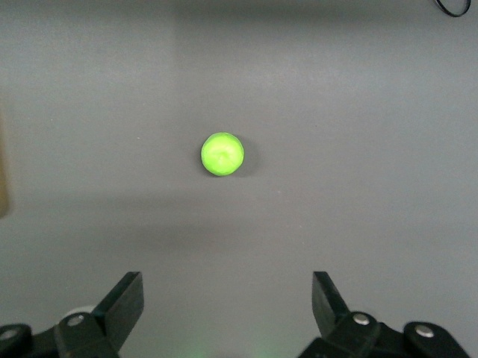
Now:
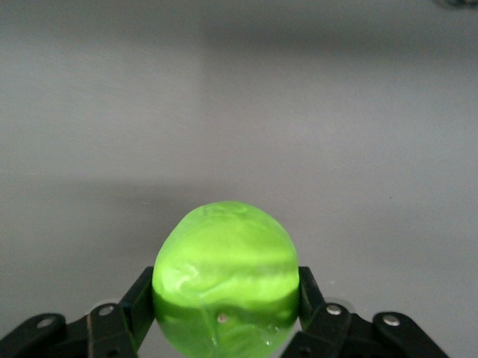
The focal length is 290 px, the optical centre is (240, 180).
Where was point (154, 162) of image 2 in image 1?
[139, 106]
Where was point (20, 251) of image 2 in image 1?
[41, 180]
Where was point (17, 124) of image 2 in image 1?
[34, 81]
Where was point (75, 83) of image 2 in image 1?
[77, 48]
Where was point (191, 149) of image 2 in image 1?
[166, 95]
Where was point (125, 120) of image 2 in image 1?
[115, 75]
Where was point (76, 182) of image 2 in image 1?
[81, 124]
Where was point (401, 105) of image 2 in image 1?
[317, 57]
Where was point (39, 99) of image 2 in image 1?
[50, 61]
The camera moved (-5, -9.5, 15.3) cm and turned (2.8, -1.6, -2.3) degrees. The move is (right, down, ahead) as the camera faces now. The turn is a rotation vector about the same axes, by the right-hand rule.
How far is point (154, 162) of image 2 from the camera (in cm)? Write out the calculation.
Match in image 1: (139, 106)
Lens distortion: small
Without the rotation = (139, 106) rotated by (-2.8, 1.6, 2.3) degrees = (152, 118)
Parallax in y = 118 − 162 = -44 px
Pixels from centre = 118 − 180 = -62 px
Depth = (focal length × move down − pixels from centre × move ahead) / parallax = (290 × (-9.5) − (-62) × 15.3) / (-44) = (-2755 − (-948.6)) / (-44) = -1806.4 / (-44) = 41.1 cm
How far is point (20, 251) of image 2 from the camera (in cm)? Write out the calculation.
Match in image 1: (41, 180)
Lens distortion: small
Without the rotation = (41, 180) rotated by (-2.8, 1.6, 2.3) degrees = (52, 186)
Parallax in y = 186 − 251 = -65 px
Pixels from centre = 186 − 180 = 6 px
Depth = (focal length × move down − pixels from centre × move ahead) / parallax = (290 × (-9.5) − 6 × 15.3) / (-65) = (-2755 − 91.8) / (-65) = -2846.8 / (-65) = 43.8 cm
